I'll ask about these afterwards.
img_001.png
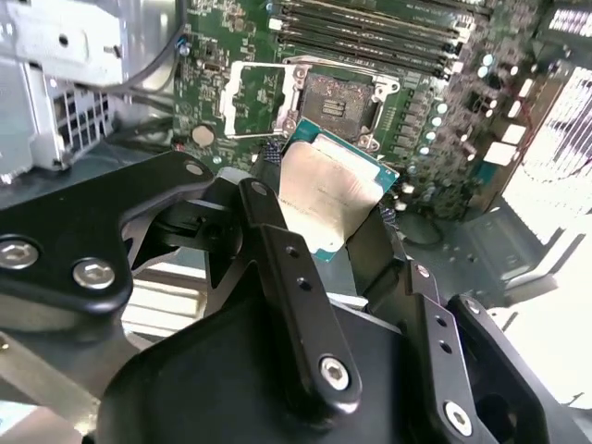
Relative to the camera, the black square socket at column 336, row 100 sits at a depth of 32.4 cm.
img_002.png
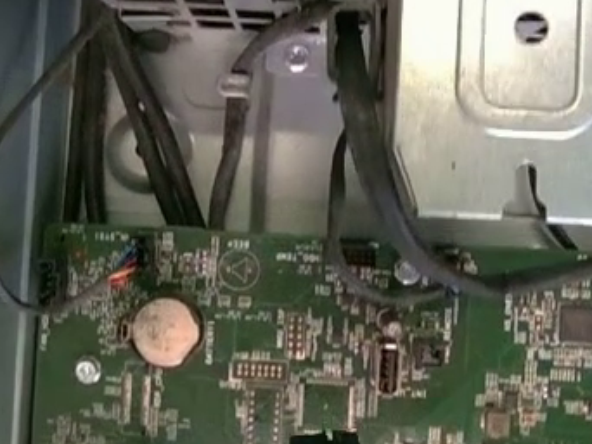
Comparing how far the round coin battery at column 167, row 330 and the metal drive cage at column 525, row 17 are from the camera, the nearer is the metal drive cage.
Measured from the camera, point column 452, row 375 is 20.9 cm away.
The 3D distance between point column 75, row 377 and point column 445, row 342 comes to 11.2 cm.
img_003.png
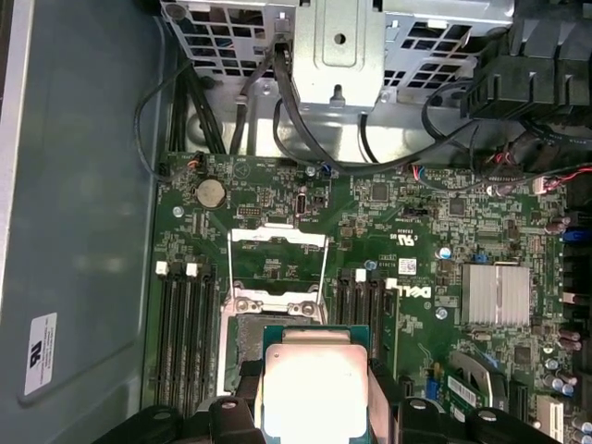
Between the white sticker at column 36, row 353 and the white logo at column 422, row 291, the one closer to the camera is the white sticker.
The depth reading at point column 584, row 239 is 25.9 cm.
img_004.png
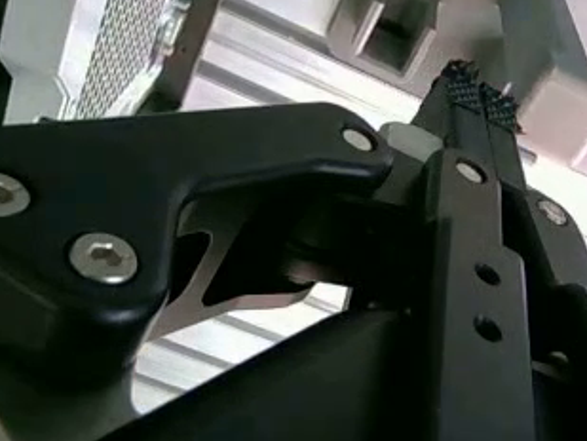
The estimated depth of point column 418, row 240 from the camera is 10.4 cm.
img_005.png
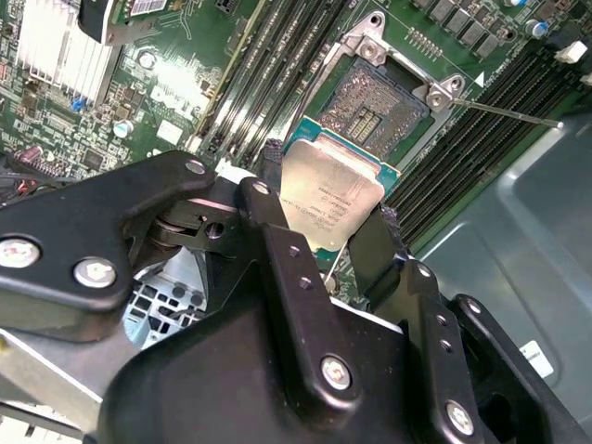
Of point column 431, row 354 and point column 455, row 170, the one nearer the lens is point column 431, row 354.
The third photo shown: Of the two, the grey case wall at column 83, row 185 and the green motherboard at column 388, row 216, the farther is the green motherboard.
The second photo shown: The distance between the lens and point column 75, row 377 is 20.9 cm.
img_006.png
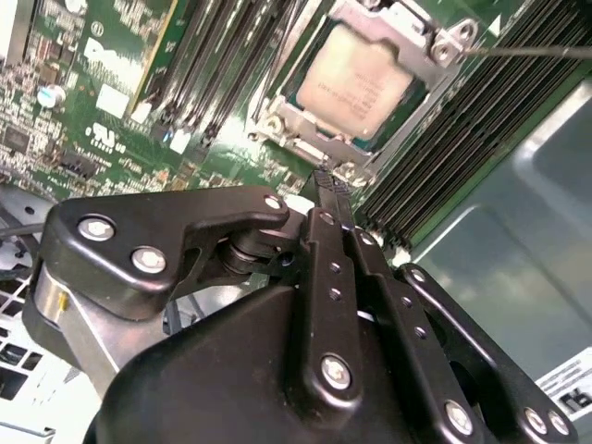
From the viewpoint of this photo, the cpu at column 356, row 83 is 16.7 cm away.
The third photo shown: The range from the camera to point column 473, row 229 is 27.0 cm.
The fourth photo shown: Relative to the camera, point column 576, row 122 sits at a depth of 21.9 cm.
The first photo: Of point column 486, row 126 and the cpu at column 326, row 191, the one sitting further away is point column 486, row 126.
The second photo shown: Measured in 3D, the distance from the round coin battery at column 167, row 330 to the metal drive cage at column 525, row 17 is 13.1 cm.
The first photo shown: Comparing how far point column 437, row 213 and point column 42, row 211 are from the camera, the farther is point column 437, row 213.
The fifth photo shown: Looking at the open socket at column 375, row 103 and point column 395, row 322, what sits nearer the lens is point column 395, row 322.
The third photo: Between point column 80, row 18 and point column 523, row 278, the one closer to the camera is point column 80, row 18.
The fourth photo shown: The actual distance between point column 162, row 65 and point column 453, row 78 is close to 23.6 cm.
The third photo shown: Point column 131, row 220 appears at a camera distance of 23.2 cm.
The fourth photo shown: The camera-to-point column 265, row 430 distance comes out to 7.0 cm.
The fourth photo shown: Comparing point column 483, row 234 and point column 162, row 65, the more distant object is point column 162, row 65.
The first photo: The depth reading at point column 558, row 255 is 24.3 cm.
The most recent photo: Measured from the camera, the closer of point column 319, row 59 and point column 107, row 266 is point column 107, row 266.
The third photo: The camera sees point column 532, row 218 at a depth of 27.1 cm.
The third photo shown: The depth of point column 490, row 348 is 26.4 cm.
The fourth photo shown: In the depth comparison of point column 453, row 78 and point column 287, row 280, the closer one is point column 287, row 280.
